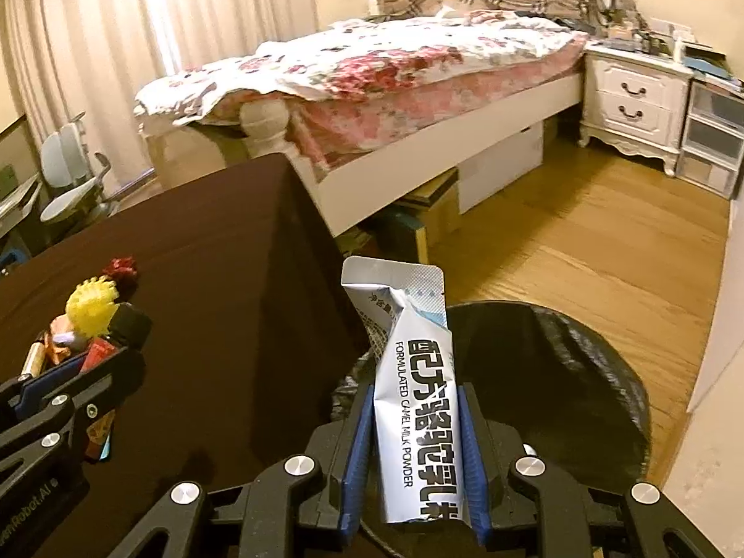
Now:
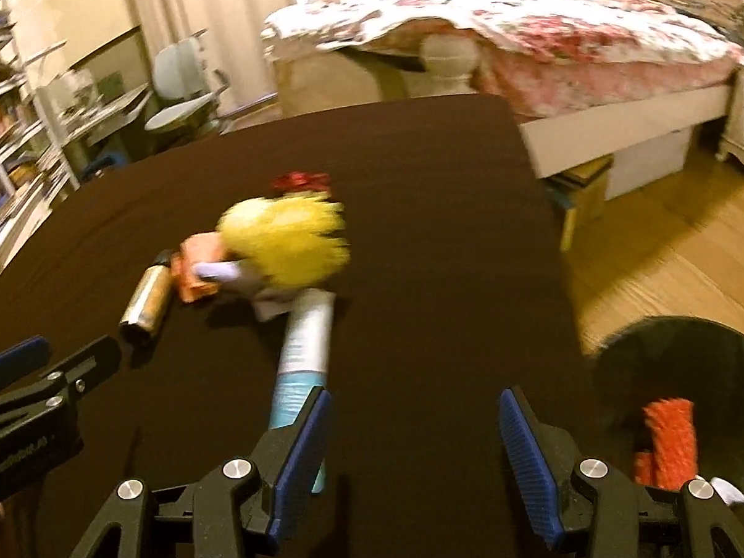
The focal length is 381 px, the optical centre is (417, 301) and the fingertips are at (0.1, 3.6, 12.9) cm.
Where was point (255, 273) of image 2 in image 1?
[80, 335]
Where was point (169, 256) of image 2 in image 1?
[43, 334]
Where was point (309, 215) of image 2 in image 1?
[99, 290]
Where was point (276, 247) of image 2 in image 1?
[83, 315]
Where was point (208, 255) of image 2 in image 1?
[65, 329]
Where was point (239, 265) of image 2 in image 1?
[75, 332]
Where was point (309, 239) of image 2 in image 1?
[98, 307]
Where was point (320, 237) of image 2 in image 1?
[107, 304]
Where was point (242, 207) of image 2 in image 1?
[74, 292]
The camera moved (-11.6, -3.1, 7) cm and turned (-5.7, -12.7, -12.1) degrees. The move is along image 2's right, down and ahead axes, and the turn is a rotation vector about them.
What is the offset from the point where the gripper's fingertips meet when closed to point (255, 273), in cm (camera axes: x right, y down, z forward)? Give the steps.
In image 1: (80, 335)
Lens distortion: too large to triangulate
Estimated depth ≈ 17.8 cm
Right of the camera ≈ -8.1 cm
Down from the camera ≈ -1.4 cm
From the fingertips = (right, down, depth) - fingertips = (-8.1, -1.4, 17.8) - (0.1, 3.6, 12.9) = (-8.2, -5.0, 4.9) cm
Would closing now pinch that exact spot? no
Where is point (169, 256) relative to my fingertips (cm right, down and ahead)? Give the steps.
In image 1: (43, 334)
Lens distortion: too large to triangulate
Estimated depth ≈ 21.1 cm
Right of the camera ≈ -16.3 cm
Down from the camera ≈ -3.0 cm
From the fingertips = (right, down, depth) - fingertips = (-16.3, -3.0, 21.1) - (0.1, 3.6, 12.9) = (-16.4, -6.6, 8.2) cm
Would closing now pinch that exact spot? no
